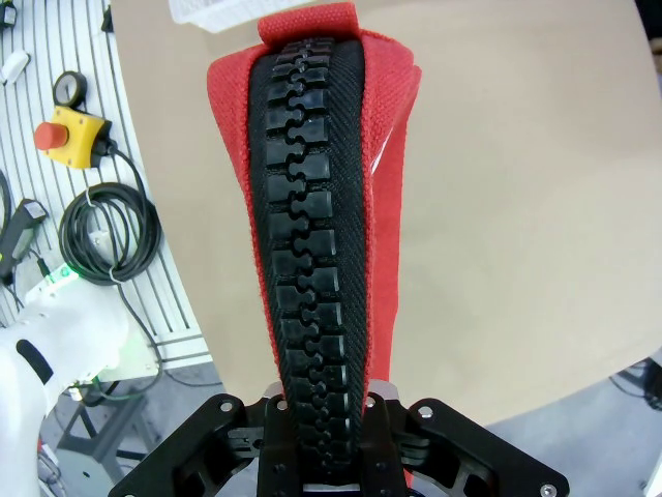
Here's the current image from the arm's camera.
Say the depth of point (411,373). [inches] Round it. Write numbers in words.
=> fifteen inches
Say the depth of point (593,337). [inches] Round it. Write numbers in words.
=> fifteen inches
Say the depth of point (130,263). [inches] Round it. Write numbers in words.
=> eighteen inches
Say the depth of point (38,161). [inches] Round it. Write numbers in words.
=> eighteen inches
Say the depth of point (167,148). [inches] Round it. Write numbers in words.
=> thirteen inches
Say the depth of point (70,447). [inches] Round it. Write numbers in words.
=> forty-two inches
